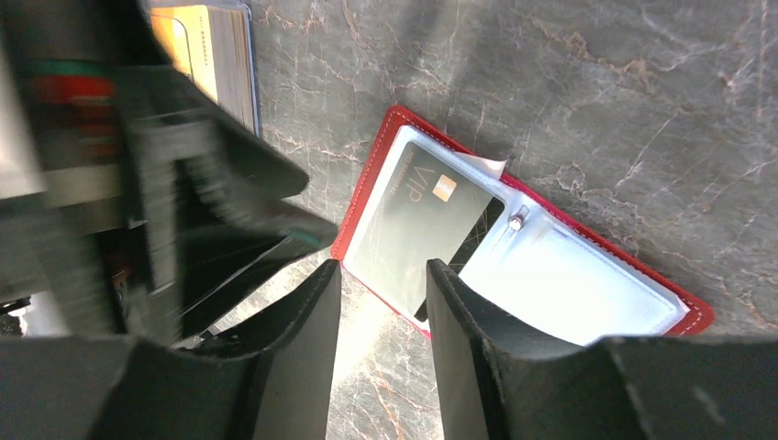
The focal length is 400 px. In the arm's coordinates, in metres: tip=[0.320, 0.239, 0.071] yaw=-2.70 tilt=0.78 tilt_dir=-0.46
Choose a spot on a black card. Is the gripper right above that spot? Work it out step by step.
Black card: at (430, 213)
Where the gripper would land: (442, 229)
Offset right in the picture ≈ -0.006 m
Offset up in the picture ≈ 0.007 m
Picture right, in the arm's axes = (cos(yaw), sin(yaw)) = (cos(-2.70), sin(-2.70)) = (-0.904, -0.427)
Picture up, in the arm's axes = (-sin(yaw), cos(yaw)) = (0.427, -0.904)
Move = offset right × picture right + offset up × picture up = -0.006 × (-0.904, -0.427) + 0.007 × (0.427, -0.904) = (0.008, -0.004) m
New position = tip + move = (0.320, 0.239) + (0.008, -0.004) = (0.328, 0.235) m
Length of the move = √(0.008² + (-0.004)²) = 0.009 m
Lined up (within 0.02 m)? 0.009 < 0.02, so yes
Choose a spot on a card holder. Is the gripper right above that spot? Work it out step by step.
Card holder: at (544, 268)
Where the gripper would land: (442, 229)
Offset right in the picture ≈ 0.049 m
Offset up in the picture ≈ -0.009 m
Picture right, in the arm's axes = (cos(yaw), sin(yaw)) = (cos(-2.70), sin(-2.70)) = (-0.904, -0.427)
Picture up, in the arm's axes = (-sin(yaw), cos(yaw)) = (0.427, -0.904)
Move = offset right × picture right + offset up × picture up = 0.049 × (-0.904, -0.427) + (-0.009) × (0.427, -0.904) = (-0.048, -0.013) m
New position = tip + move = (0.320, 0.239) + (-0.048, -0.013) = (0.272, 0.226) m
Length of the move = √((-0.048)² + (-0.013)²) = 0.050 m
Lined up (within 0.02 m)? 0.050 ≥ 0.02, so no
